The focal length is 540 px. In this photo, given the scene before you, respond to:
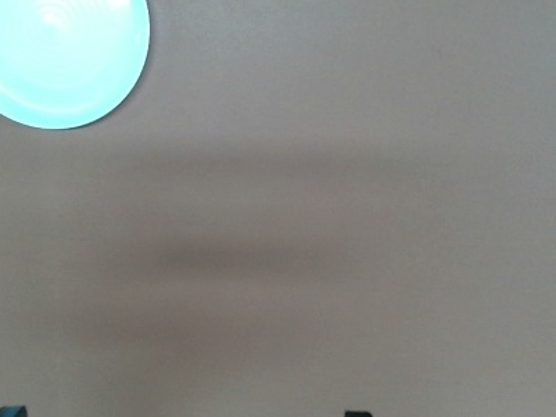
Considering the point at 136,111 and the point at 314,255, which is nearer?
the point at 136,111

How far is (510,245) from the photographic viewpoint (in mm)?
601

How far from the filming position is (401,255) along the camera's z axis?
59.0 centimetres

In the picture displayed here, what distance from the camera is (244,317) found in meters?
0.588

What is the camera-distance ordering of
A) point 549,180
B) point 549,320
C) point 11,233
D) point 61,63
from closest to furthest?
point 61,63 → point 11,233 → point 549,180 → point 549,320

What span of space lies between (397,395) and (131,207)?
1.245 ft

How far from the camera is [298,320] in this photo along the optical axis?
1.959ft

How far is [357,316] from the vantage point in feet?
1.982

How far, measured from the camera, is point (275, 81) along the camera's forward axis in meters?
0.523

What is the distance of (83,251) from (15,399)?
206 mm

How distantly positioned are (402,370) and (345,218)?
0.663ft

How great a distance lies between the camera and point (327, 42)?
0.520 metres

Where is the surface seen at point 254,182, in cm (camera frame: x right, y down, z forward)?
(-2.5, -2.6, 54.8)

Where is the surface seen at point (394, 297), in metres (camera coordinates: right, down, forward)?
(0.127, 0.098, 0.603)

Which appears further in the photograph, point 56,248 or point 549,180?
point 549,180

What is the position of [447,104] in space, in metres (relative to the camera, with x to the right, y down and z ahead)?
(0.165, -0.102, 0.550)

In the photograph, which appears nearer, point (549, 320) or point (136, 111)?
point (136, 111)

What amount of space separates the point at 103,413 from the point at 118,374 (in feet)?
0.186

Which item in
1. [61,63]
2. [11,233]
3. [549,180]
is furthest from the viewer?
[549,180]

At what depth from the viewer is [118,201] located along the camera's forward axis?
0.536 metres

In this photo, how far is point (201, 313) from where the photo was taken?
58.1 cm

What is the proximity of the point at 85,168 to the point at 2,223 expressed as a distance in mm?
107

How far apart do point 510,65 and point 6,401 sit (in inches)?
25.58
